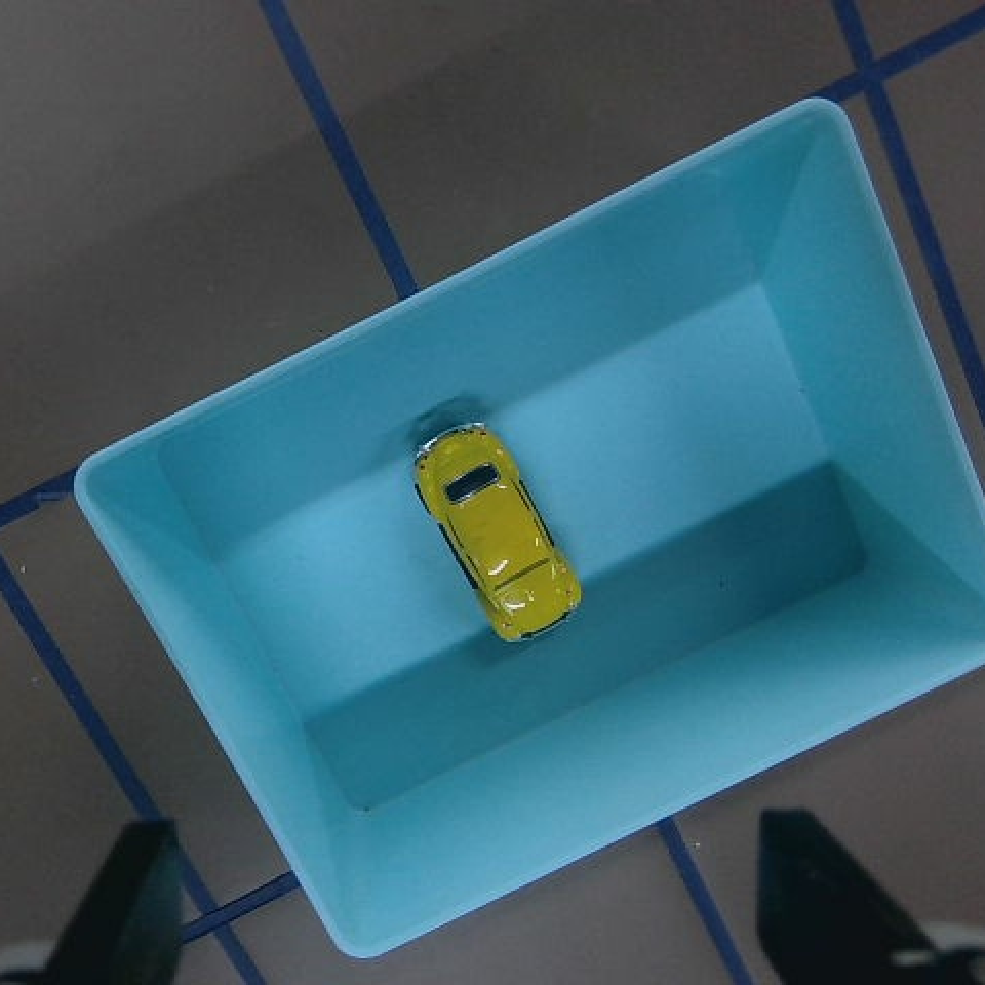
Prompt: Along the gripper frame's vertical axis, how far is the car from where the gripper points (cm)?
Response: up: 3.2 cm

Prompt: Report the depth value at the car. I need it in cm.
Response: about 44.3 cm

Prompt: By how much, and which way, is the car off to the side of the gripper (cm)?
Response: right: 2.4 cm

